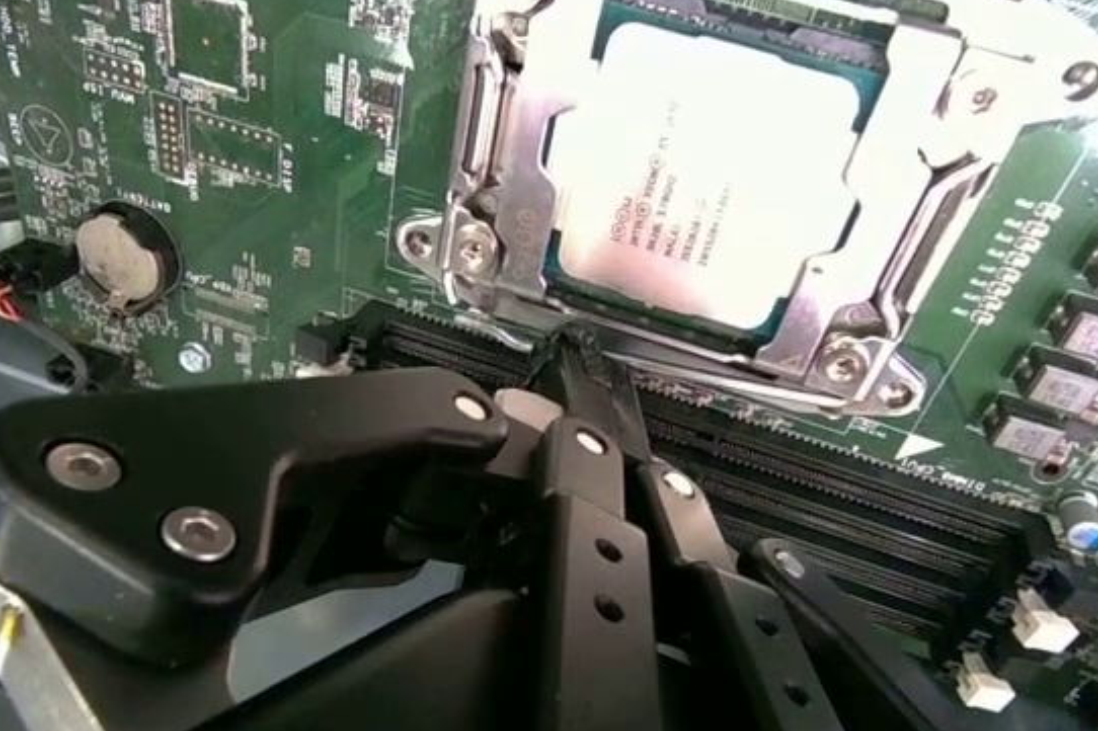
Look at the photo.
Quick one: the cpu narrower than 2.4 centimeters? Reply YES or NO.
NO.
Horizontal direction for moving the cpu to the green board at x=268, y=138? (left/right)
Left.
